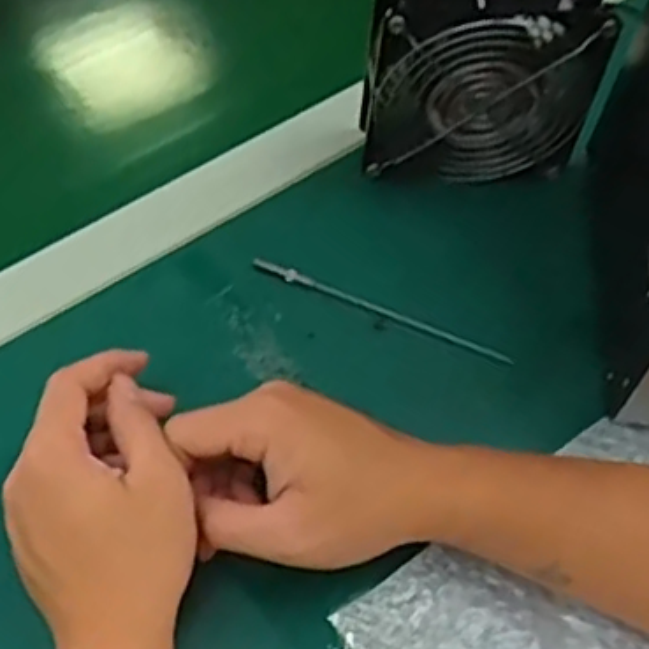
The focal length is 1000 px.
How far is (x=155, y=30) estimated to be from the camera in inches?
74.36

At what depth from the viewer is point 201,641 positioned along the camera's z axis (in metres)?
0.424

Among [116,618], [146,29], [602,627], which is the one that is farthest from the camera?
[146,29]

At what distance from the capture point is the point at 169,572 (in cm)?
39.5

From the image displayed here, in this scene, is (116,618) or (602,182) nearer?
(116,618)

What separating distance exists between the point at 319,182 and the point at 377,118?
0.048 meters

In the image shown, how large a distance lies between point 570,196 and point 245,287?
0.208 metres

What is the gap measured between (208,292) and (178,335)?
1.27 inches

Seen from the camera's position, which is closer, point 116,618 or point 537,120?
point 116,618

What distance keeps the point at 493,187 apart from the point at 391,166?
0.062m

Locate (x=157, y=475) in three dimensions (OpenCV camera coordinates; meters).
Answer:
(-0.068, 0.062, 0.403)

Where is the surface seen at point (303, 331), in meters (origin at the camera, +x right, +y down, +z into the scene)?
(-0.011, 0.004, 0.530)

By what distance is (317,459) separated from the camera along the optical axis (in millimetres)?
411

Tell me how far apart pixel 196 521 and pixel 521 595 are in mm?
150

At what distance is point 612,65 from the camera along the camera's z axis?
515 millimetres

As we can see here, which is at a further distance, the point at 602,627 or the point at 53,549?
the point at 602,627

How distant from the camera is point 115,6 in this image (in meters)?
1.917

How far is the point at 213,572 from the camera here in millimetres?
440

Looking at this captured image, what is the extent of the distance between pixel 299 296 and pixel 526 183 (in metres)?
0.160

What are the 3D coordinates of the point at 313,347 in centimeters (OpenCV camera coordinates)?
(-0.6, 1.2, 52.8)

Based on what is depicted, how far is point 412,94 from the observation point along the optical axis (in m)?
0.538

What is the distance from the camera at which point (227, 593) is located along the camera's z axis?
437 millimetres

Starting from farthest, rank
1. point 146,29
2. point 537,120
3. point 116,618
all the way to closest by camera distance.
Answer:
1. point 146,29
2. point 537,120
3. point 116,618
